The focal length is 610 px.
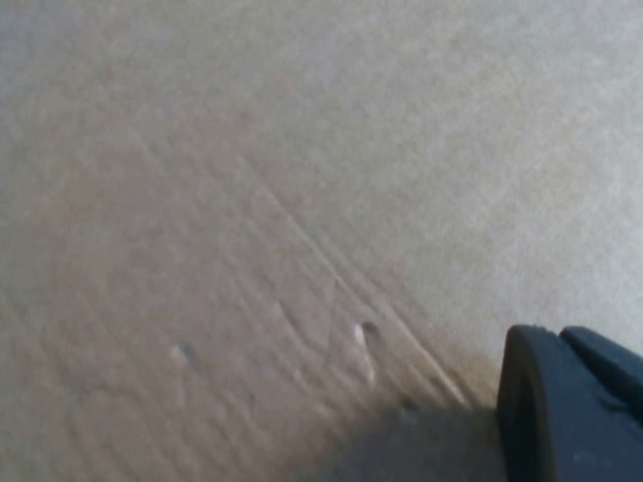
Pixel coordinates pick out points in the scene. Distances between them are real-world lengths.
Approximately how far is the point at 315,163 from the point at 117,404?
0.260 ft

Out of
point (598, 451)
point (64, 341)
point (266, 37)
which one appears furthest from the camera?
point (266, 37)

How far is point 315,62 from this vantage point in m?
0.186

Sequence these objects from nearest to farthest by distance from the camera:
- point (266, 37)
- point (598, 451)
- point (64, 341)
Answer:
point (598, 451), point (64, 341), point (266, 37)

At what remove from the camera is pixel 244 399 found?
0.129 metres

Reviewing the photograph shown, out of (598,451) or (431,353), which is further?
(431,353)

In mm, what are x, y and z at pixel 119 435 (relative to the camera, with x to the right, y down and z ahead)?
(-39, 37, 122)

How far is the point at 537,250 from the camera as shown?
0.526 ft

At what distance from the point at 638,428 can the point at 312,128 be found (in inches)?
4.56

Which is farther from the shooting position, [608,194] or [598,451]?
[608,194]

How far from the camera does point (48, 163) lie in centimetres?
15.5

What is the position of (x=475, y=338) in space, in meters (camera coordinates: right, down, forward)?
(0.038, 0.021, 0.145)

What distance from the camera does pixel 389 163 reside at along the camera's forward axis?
16.9cm

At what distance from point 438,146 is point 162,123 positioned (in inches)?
3.05

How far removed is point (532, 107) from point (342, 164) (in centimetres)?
6.6

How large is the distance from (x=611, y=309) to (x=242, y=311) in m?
0.092

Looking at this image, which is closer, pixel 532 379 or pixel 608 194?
pixel 532 379

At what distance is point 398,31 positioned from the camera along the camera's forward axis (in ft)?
0.652

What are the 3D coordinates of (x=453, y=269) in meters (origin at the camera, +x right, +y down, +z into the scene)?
(0.035, 0.005, 0.154)

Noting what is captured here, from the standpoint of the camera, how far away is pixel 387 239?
0.155 metres

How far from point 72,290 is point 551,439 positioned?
0.339ft

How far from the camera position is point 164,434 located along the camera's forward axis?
12.3 cm

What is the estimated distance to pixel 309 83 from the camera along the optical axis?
0.594 ft
